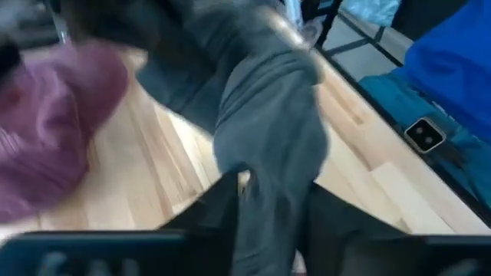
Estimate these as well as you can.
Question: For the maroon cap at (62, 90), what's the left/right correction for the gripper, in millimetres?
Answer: 236mm to the left, approximately.

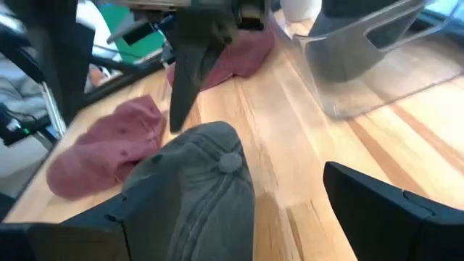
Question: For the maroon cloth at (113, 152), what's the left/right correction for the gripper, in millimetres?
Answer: 179mm to the left, approximately.

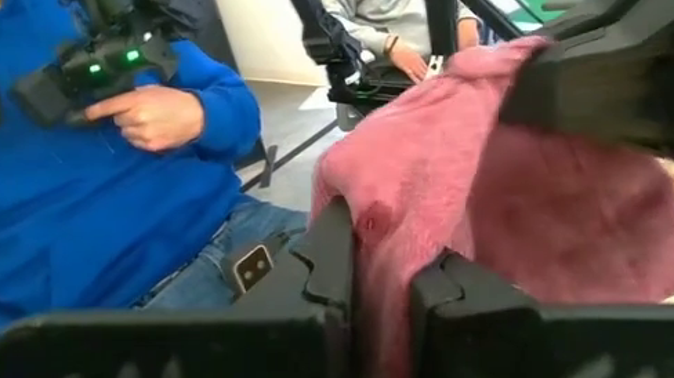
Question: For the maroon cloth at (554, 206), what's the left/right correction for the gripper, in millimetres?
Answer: 74mm to the right, approximately.

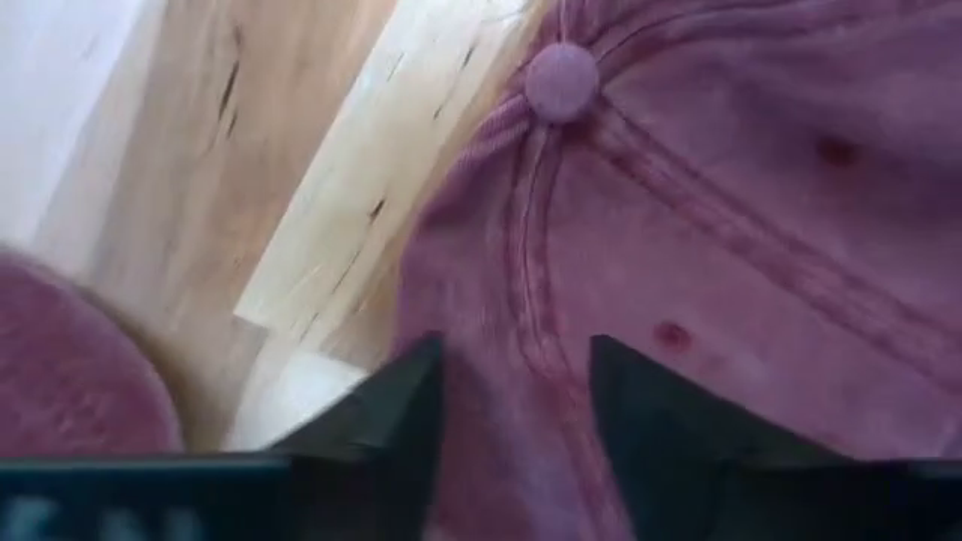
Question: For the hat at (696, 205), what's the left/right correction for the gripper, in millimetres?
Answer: 44mm to the right, approximately.

